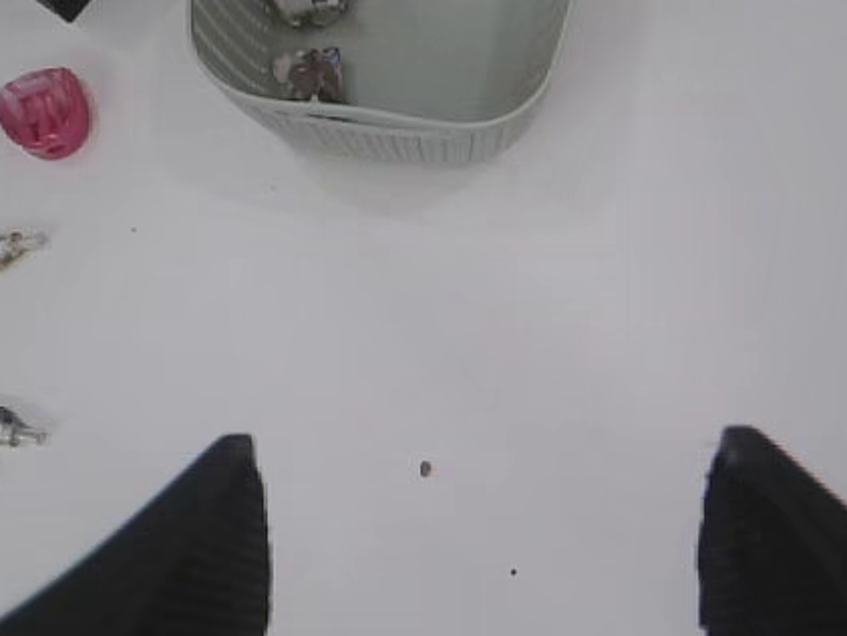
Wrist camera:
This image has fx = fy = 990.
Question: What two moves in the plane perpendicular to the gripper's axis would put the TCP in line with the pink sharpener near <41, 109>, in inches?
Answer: left: 7.8 inches, down: 2.3 inches

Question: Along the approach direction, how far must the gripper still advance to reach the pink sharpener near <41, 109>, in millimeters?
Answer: 354 millimeters

